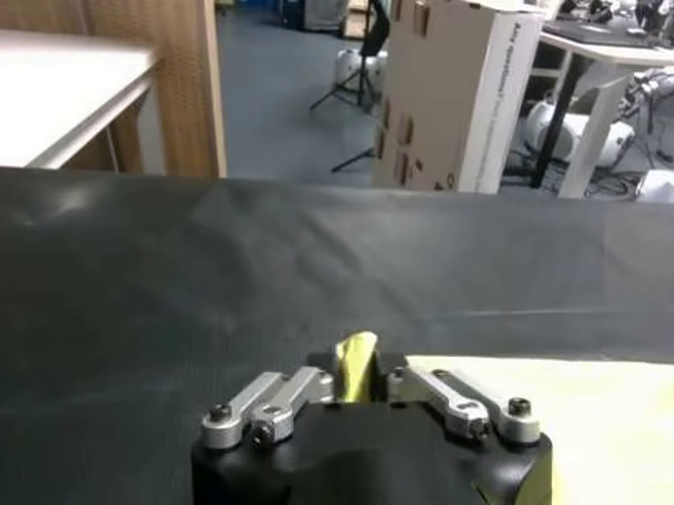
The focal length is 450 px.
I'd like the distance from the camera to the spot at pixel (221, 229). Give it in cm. 31
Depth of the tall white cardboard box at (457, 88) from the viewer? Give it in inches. 40
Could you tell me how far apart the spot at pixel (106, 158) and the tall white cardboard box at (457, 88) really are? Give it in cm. 79
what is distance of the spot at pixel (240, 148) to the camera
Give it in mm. 2477
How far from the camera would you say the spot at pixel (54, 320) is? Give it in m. 0.23
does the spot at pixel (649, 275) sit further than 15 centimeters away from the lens yes
